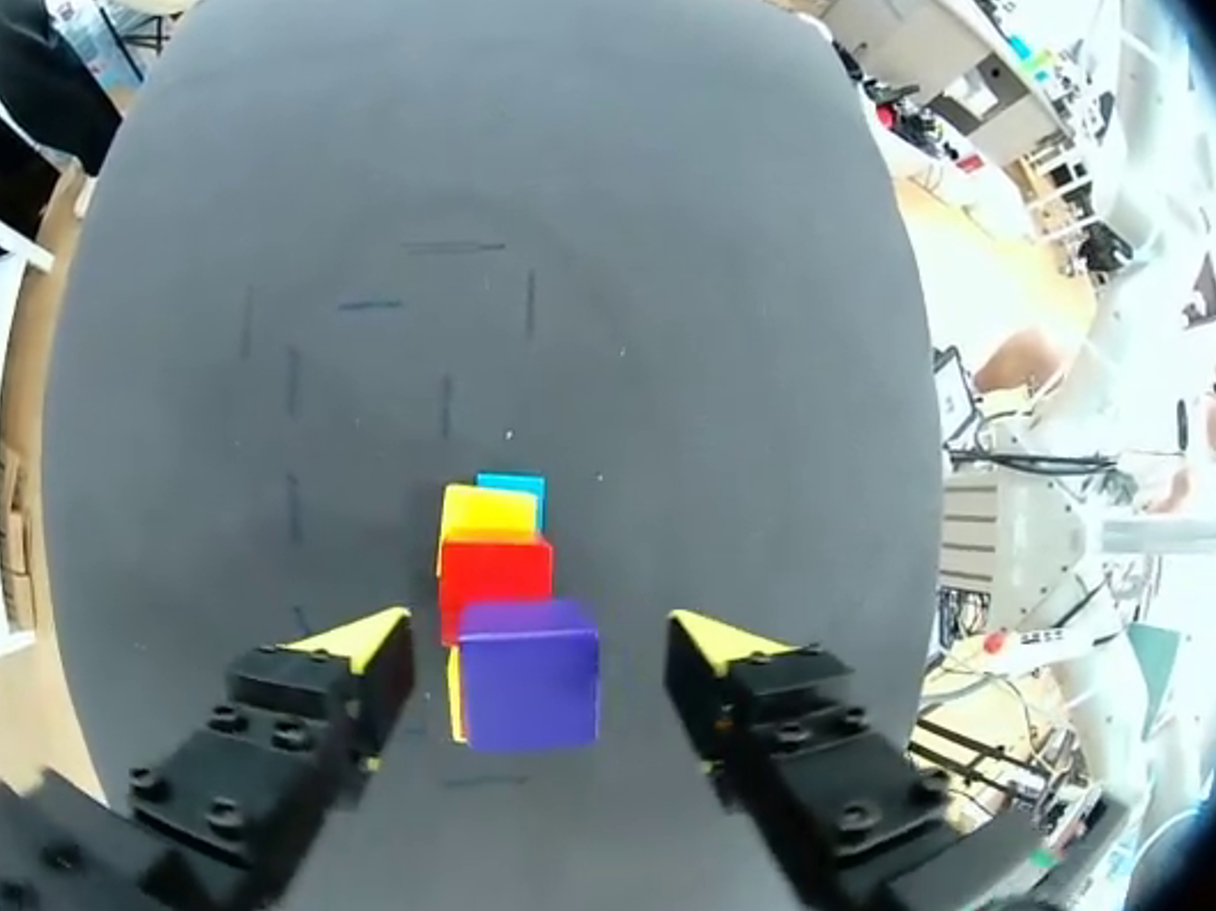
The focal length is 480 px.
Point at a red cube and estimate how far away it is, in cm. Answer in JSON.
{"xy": [481, 569], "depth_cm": 13.9}
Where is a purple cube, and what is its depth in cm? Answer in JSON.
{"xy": [527, 654], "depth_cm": 9.2}
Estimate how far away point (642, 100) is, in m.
0.282
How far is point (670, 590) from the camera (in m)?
0.253
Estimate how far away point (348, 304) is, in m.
0.242
